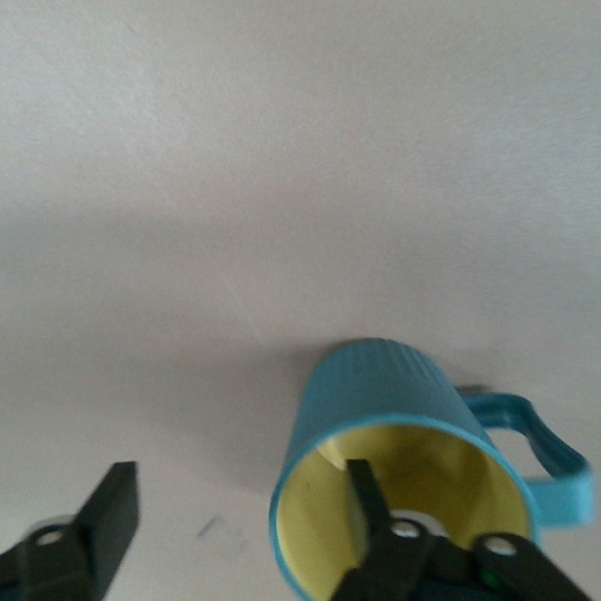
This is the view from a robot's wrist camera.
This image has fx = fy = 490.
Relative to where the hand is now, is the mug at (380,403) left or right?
Right.
